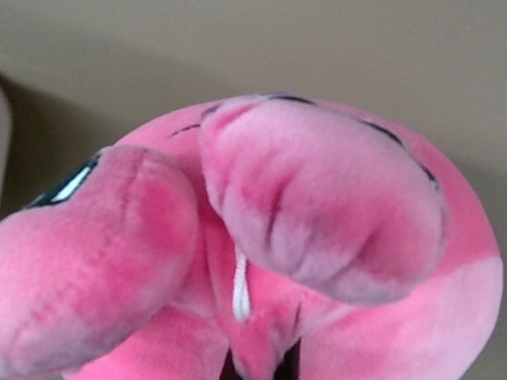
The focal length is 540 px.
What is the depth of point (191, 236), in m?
0.136
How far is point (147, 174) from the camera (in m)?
0.137
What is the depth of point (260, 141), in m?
0.132
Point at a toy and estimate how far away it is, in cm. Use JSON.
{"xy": [274, 252], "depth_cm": 12.4}
